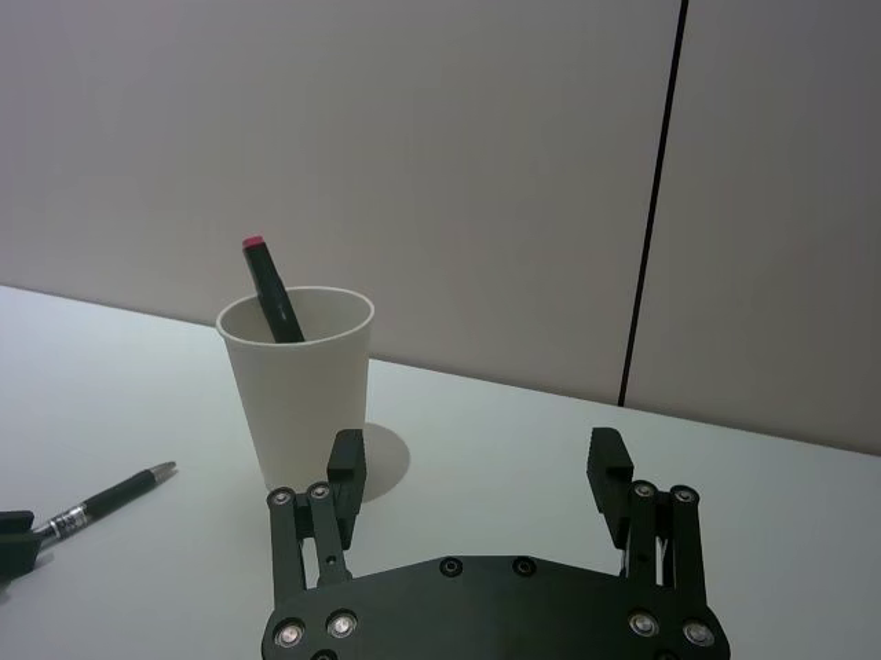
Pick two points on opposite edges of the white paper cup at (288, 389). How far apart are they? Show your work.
Physical size ≈ 7.0 cm
Edge pixels: (243, 403), (366, 365)
Size in the image = √((366 − 243)² + (403 − 365)²) = 129 px
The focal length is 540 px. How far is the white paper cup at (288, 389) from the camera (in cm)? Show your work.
Distance from the camera = focal length × physical size / size in the image = 540 × 7.0 / 129 = 29.3 cm
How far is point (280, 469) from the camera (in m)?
0.315
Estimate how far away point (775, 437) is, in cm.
40.6
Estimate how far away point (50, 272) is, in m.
0.644
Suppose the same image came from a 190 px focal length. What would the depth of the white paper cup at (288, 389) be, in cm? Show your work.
Distance from the camera = focal length × physical size / size in the image = 190 × 7.0 / 129 = 10.3 cm
